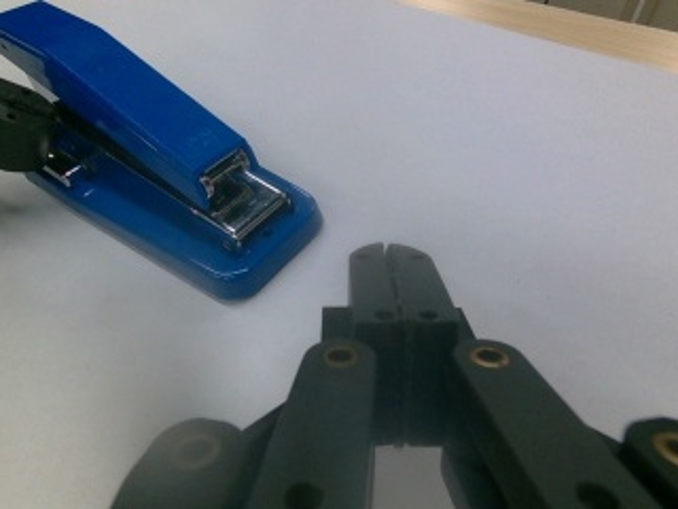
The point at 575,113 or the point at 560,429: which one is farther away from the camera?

the point at 575,113

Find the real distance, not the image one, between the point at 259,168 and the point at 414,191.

roughly 2.4in

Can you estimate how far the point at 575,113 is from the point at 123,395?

roughly 8.4in

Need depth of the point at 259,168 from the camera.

roughly 6.7in

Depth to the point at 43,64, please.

roughly 6.1in

